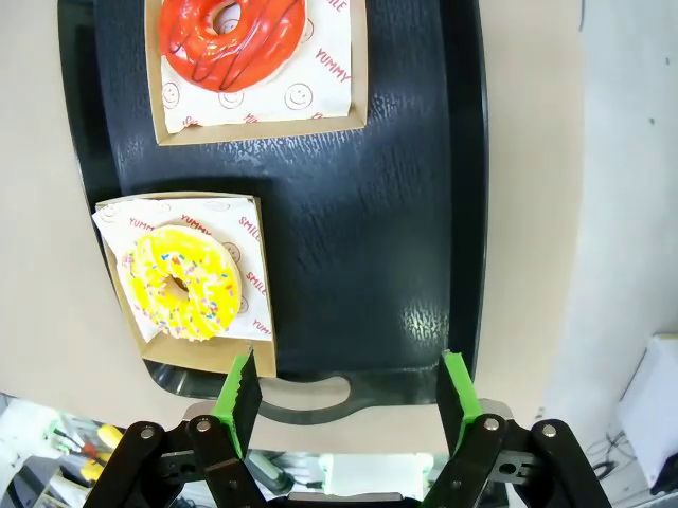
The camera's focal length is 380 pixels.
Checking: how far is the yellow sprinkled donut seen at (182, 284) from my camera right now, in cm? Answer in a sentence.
The camera sees the yellow sprinkled donut seen at (182, 284) at a depth of 27.1cm.
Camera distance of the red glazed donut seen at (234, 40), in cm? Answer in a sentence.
The z-distance from the camera to the red glazed donut seen at (234, 40) is 18.0cm.
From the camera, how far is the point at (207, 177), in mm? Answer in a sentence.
The range from the camera to the point at (207, 177) is 259mm.
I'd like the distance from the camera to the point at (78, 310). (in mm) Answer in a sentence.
In this image, the depth of the point at (78, 310) is roughly 344mm.
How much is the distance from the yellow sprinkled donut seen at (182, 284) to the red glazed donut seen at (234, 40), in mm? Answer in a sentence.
Measured in 3D, the distance from the yellow sprinkled donut seen at (182, 284) to the red glazed donut seen at (234, 40) is 175mm.
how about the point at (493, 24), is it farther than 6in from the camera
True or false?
true
